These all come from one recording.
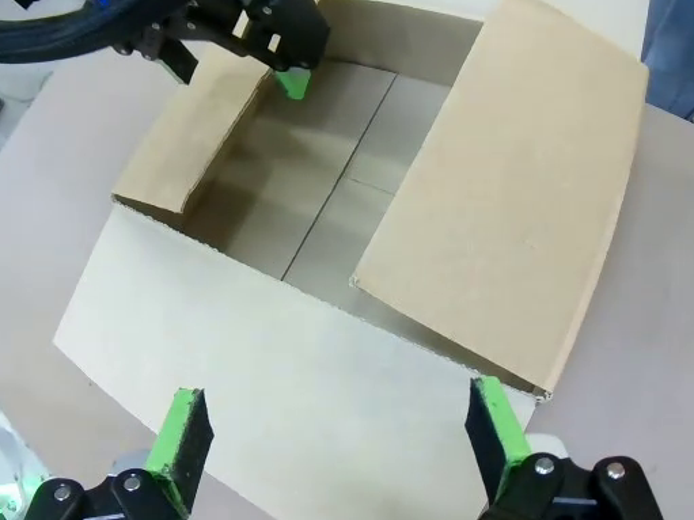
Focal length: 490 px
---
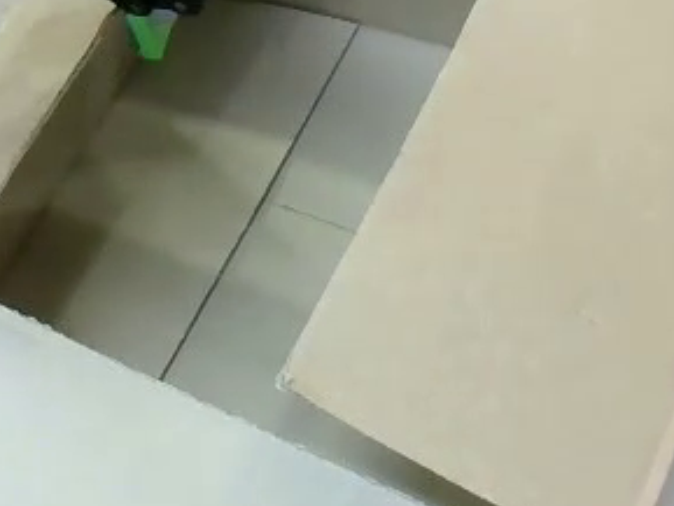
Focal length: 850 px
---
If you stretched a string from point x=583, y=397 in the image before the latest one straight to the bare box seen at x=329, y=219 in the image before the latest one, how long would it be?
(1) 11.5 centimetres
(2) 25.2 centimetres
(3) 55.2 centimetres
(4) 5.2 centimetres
(2)
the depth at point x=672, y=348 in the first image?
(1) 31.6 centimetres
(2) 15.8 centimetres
(1)
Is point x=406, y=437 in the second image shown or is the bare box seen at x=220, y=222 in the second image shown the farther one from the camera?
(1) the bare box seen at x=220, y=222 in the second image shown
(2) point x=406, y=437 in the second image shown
(1)
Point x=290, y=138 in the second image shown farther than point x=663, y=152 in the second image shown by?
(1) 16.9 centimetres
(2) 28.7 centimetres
(1)
